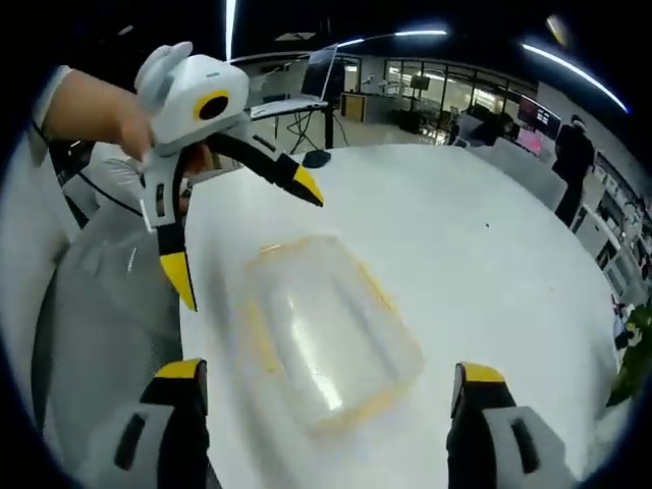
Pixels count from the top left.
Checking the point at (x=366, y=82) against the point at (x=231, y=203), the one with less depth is the point at (x=231, y=203).
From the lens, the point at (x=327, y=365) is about 20.3 cm away.
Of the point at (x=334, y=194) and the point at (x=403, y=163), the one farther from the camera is the point at (x=403, y=163).
